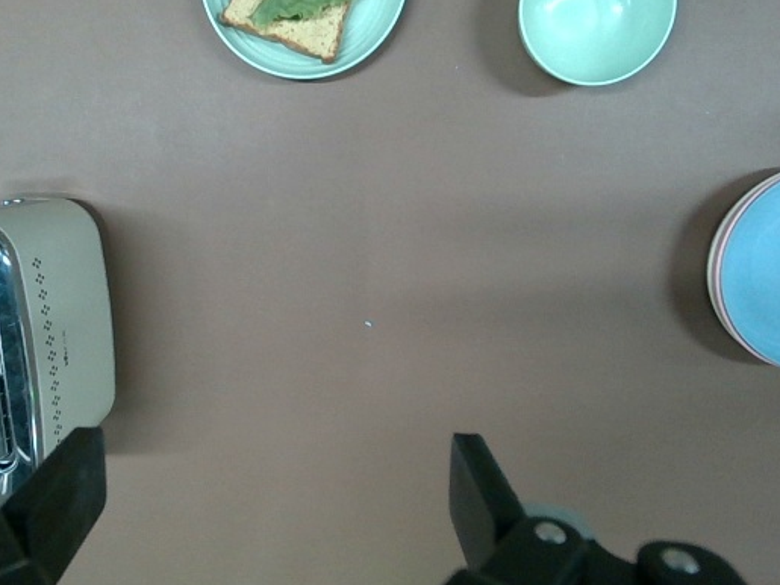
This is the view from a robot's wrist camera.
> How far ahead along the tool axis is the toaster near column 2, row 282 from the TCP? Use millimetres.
283 millimetres
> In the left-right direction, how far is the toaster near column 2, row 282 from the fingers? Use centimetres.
left by 22.9 centimetres
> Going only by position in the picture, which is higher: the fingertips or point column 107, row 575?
the fingertips
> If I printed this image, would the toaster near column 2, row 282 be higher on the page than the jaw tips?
yes
